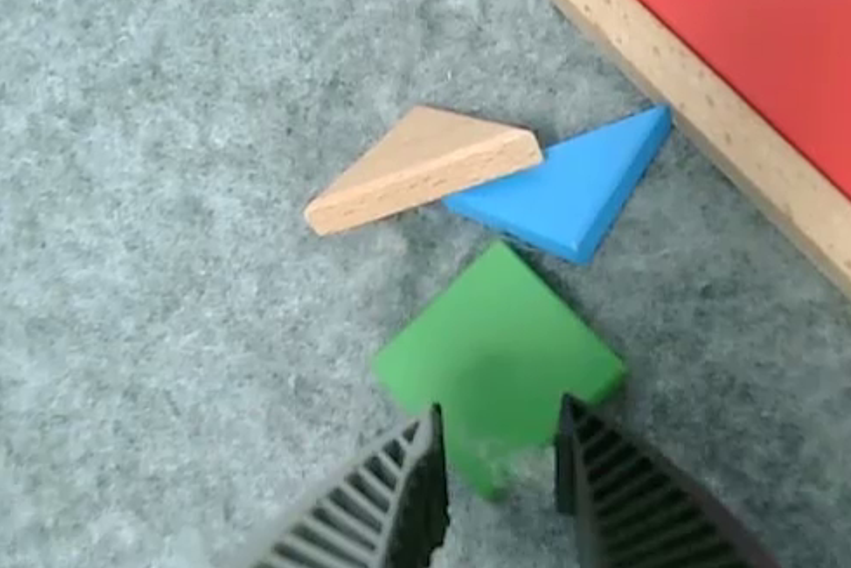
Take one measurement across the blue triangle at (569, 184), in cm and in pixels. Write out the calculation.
Physical size ~ 2.0 cm
Opposite edges: (550, 146), (599, 245)
Size in the image = sqrt((599 - 550)**2 + (245 - 146)**2) = 110 px
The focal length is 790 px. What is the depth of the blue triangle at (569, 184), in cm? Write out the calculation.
Distance = focal length * physical size / size in the image = 790 * 2.0 / 110 = 14.4 cm
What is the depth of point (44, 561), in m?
0.157
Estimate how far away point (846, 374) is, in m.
0.131
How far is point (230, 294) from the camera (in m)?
0.157
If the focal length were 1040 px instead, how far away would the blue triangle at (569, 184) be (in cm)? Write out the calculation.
Distance = focal length * physical size / size in the image = 1040 * 2.0 / 110 = 18.9 cm
